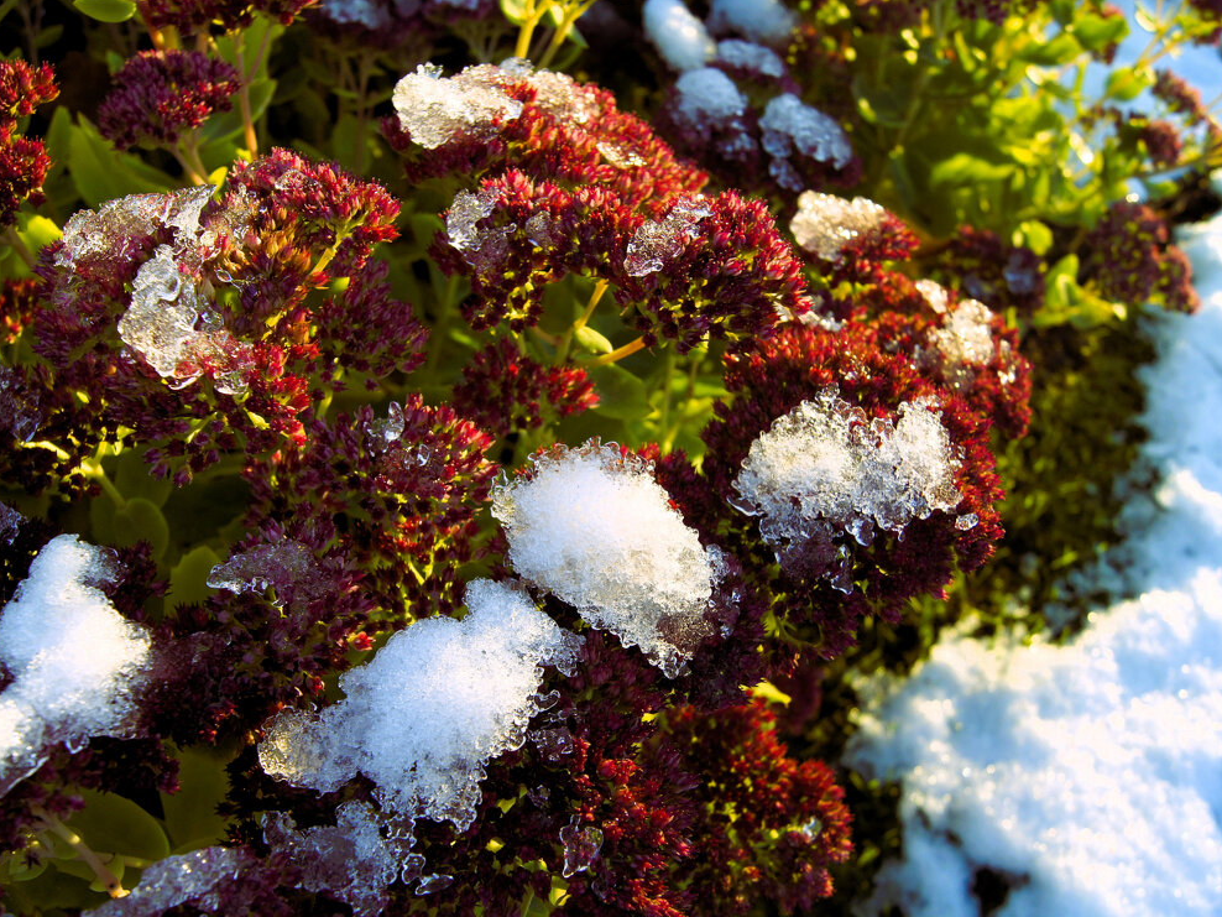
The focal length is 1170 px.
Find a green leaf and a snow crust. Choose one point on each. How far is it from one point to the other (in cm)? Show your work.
Green leaf: pixel (108, 170), depth ≈ 35.5 cm
Snow crust: pixel (45, 684), depth ≈ 24.8 cm
Offset across the image ≈ 13.6 cm
Depth offset = 35.5 - 24.8 = 10.7 cm
Straight-line distance = √(offset across the image² + depth offset²) = √(13.6² + 10.7²) = 17.3 cm
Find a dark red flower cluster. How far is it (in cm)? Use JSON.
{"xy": [205, 321], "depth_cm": 26.9}
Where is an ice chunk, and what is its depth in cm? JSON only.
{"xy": [428, 708], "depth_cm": 26.1}
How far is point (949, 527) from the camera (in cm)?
29.7
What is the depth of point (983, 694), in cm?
45.5
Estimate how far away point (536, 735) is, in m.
0.265
